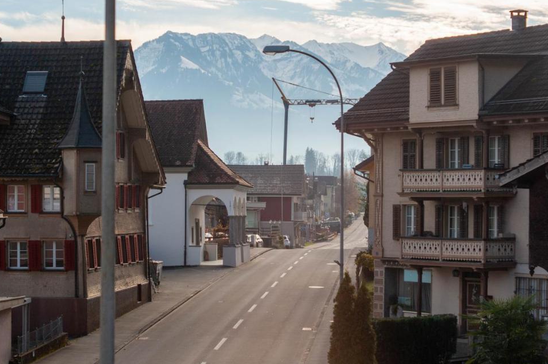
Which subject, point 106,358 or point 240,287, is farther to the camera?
point 240,287

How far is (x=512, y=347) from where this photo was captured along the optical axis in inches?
1078

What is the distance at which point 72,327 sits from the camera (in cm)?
3827

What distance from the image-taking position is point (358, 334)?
66.3 ft

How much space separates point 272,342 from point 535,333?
12514 mm

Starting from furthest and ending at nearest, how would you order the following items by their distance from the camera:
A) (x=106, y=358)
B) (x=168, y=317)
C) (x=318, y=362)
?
(x=168, y=317) > (x=318, y=362) > (x=106, y=358)

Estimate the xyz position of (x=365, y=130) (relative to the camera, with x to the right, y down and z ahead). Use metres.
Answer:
(4.07, -2.29, 42.23)

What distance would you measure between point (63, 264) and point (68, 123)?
19.8ft

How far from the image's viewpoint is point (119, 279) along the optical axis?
43.4 metres

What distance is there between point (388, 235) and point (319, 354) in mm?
8838

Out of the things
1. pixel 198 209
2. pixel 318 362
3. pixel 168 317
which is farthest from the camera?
pixel 198 209

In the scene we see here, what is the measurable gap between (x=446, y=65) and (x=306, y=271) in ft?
80.8

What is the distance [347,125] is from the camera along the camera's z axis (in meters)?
41.8

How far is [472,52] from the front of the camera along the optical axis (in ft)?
137

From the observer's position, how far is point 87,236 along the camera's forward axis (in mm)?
39230

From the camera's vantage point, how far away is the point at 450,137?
39656 millimetres

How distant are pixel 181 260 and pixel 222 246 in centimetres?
910

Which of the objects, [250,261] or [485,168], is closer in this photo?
[485,168]

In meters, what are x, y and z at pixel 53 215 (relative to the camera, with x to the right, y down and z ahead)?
(-9.07, 1.38, 38.30)

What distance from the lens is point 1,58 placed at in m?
43.1

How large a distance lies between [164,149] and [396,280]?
82.5 ft

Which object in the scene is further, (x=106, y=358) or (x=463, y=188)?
(x=463, y=188)

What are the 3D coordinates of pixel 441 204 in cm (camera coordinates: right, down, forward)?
(707, 94, 3994)
